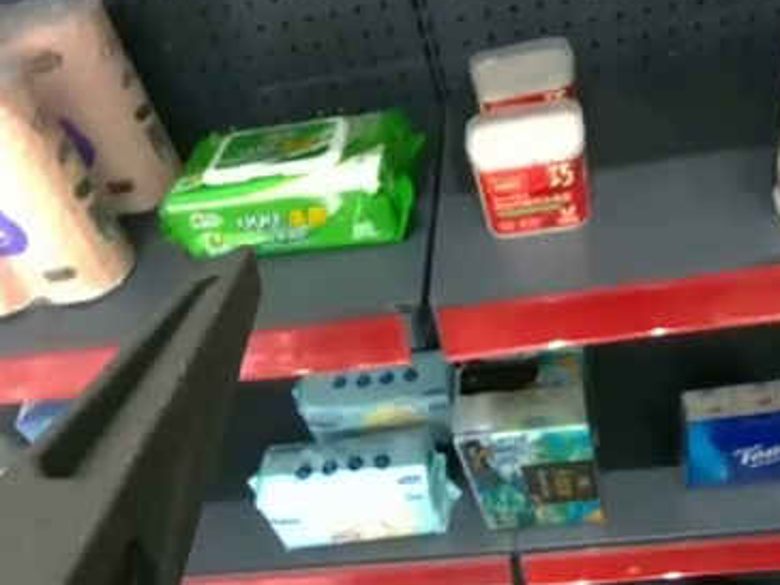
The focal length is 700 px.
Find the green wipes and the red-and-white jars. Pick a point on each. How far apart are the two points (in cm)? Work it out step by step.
Green wipes: pixel (298, 181), depth ≈ 53.8 cm
Red-and-white jars: pixel (526, 172), depth ≈ 49.3 cm
Gap in the image plane ≈ 17.3 cm
Depth gap = 53.8 − 49.3 = 4.5 cm
Straight-line distance = √(gap in the image plane² + depth gap²) = √(17.3² + 4.5²) = 17.9 cm
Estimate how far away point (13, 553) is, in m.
0.07
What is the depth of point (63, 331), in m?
0.58
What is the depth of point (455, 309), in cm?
50.1
